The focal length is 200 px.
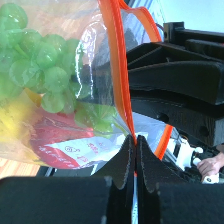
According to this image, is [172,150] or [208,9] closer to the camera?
[208,9]

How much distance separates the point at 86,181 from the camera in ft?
0.110

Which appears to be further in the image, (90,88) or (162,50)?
(162,50)

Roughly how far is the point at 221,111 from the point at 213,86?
0.022m

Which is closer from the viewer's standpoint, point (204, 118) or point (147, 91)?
point (204, 118)

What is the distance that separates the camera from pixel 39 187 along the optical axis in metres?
0.034

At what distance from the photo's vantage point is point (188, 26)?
71.4cm

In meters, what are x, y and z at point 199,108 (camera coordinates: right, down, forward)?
(0.058, -0.003, 0.128)

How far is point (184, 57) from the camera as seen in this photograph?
5.53 inches

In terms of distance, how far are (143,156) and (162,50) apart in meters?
0.100

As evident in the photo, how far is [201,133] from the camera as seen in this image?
0.426 ft

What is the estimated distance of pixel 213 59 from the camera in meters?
0.115

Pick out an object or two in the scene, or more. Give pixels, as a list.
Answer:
- zipper (116, 60)
- white label (75, 149)

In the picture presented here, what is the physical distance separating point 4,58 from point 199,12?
698mm

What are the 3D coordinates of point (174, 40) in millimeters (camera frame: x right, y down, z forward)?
(55, -63, 173)

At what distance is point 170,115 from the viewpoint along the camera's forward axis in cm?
14.4

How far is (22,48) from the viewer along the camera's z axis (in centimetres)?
14.0

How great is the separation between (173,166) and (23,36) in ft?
3.482
